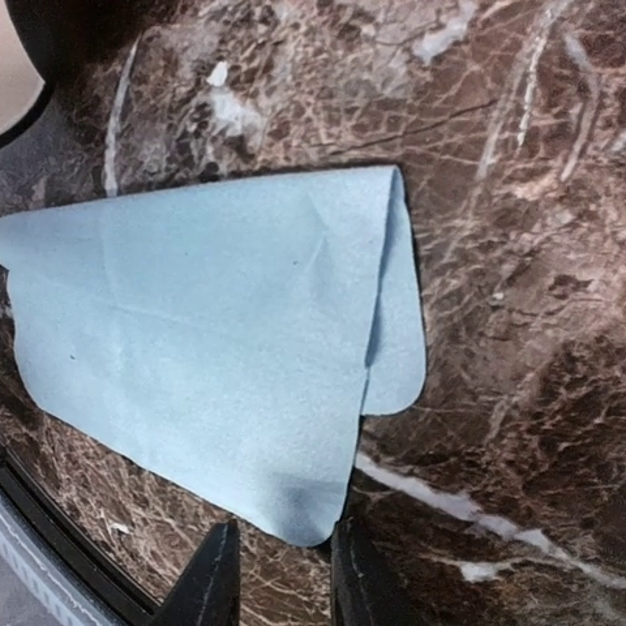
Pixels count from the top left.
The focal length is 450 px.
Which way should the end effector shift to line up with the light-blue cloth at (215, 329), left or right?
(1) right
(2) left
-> 2
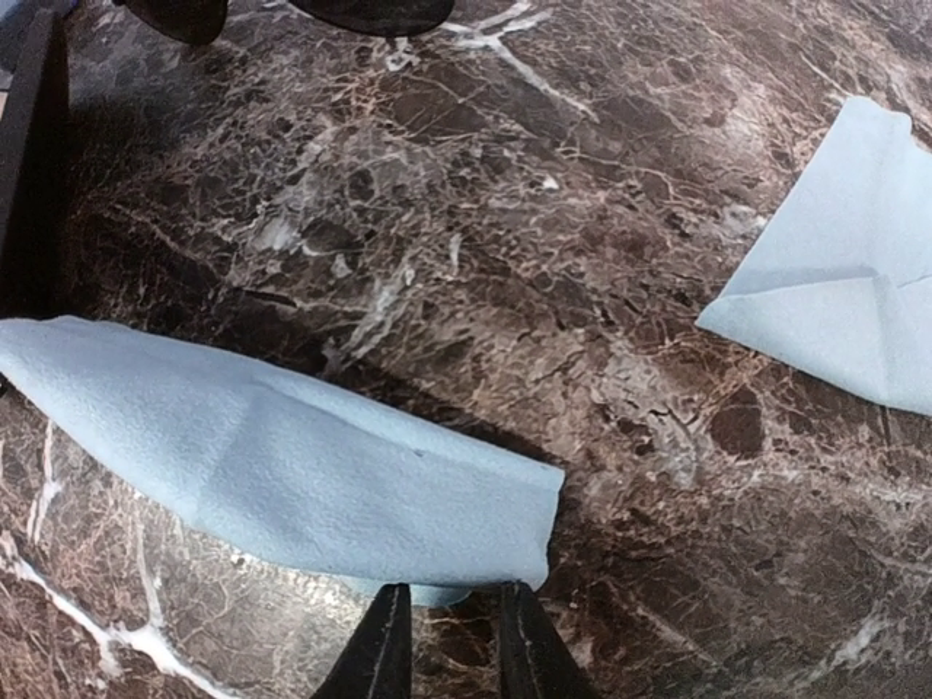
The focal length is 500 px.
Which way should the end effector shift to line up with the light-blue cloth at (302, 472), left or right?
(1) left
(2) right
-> 1
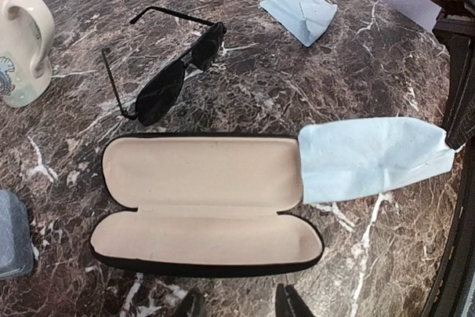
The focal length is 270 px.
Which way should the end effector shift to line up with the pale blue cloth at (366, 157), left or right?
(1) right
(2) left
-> 1
